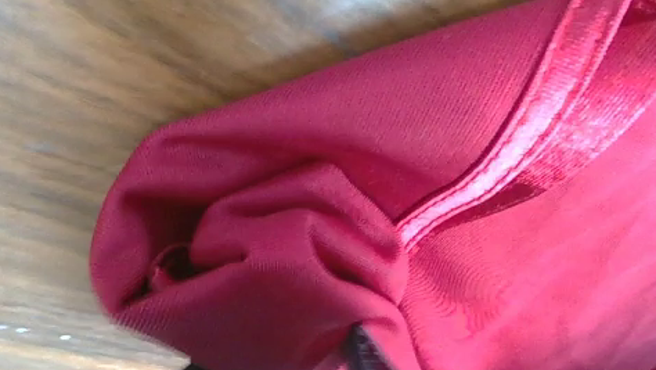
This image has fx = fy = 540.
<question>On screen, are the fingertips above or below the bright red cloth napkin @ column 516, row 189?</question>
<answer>below</answer>
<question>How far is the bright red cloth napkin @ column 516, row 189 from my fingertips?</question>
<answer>approx. 0.068 meters</answer>
